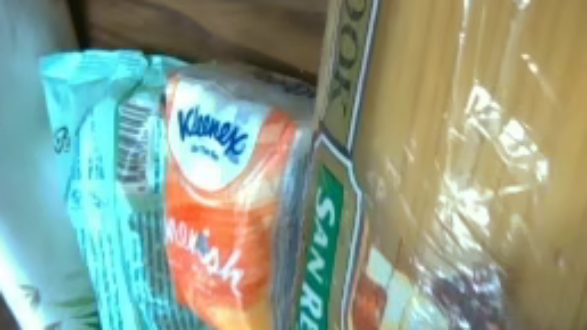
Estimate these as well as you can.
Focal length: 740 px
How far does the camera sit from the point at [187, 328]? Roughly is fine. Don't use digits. twenty-four centimetres
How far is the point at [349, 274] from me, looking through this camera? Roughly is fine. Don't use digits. sixteen centimetres
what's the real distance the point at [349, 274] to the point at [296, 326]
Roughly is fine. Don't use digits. three centimetres
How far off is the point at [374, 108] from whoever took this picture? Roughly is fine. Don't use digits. fourteen centimetres
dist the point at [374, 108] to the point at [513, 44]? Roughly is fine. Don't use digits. three centimetres
